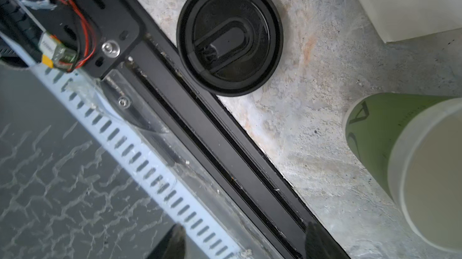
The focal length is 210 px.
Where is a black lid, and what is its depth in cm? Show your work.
Position in the image: (228, 24)
Endpoints: (181, 57), (278, 15)
Size in pixels = √((278 − 181)² + (57 − 15)²) = 106 px
Physical size ≈ 8.8 cm
Distance from the camera = focal length × physical size ÷ size in pixels = 210 × 8.8 ÷ 106 = 17.4 cm
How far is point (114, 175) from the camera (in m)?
0.240
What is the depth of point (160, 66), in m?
0.215
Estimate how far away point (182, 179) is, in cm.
23.7
